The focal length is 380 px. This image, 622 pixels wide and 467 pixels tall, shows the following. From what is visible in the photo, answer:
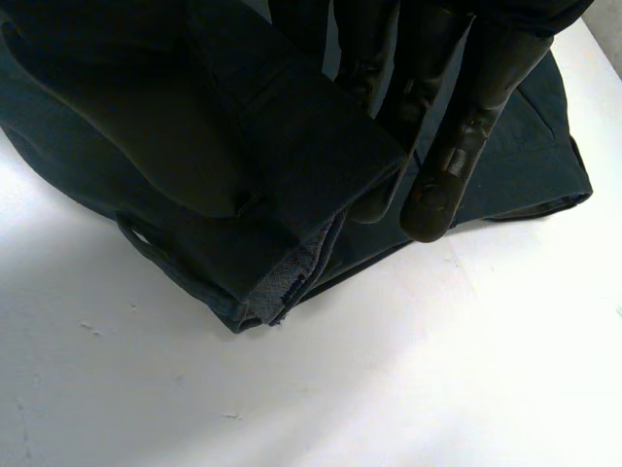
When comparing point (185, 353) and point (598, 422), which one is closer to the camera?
point (185, 353)

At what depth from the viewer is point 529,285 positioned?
27.0 centimetres

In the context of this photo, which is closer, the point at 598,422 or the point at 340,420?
the point at 340,420

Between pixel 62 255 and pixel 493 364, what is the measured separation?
230 mm

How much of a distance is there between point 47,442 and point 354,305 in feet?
0.43

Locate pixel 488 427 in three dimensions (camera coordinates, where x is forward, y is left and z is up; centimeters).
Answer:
(20.8, -9.9, -10.8)

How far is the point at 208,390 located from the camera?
5.86 inches

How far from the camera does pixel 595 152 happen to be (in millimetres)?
411

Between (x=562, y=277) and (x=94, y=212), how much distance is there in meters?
0.32

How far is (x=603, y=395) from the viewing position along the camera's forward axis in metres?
0.27

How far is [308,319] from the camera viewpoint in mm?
179

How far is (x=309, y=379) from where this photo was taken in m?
0.17

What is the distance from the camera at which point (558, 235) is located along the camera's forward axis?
312 millimetres

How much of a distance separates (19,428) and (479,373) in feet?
0.70

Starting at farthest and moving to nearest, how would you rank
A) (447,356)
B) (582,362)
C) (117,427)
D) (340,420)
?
(582,362)
(447,356)
(340,420)
(117,427)

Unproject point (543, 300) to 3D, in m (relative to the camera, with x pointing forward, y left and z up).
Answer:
(0.272, -0.169, -0.050)

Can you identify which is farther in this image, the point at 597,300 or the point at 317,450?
the point at 597,300

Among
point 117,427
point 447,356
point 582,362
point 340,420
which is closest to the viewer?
point 117,427

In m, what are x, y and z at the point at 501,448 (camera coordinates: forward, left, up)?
(0.207, -0.106, -0.119)

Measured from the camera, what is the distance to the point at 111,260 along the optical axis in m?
0.15

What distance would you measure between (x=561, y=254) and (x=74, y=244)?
33.3 centimetres

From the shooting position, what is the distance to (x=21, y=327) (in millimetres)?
128
